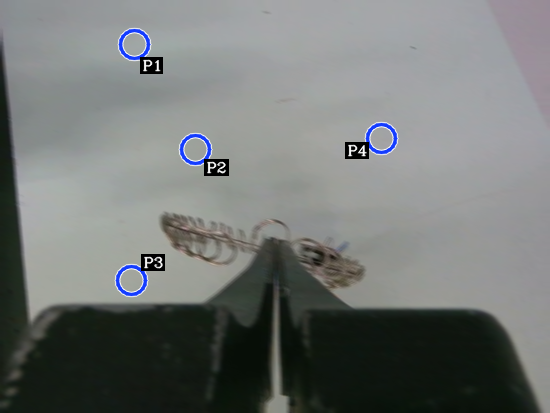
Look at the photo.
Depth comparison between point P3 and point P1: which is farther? Point P1.
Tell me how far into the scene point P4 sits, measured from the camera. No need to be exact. 18 inches.
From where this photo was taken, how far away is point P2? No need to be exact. 15 inches.
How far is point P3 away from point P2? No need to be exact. 6 inches.
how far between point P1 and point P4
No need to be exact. 13 inches.
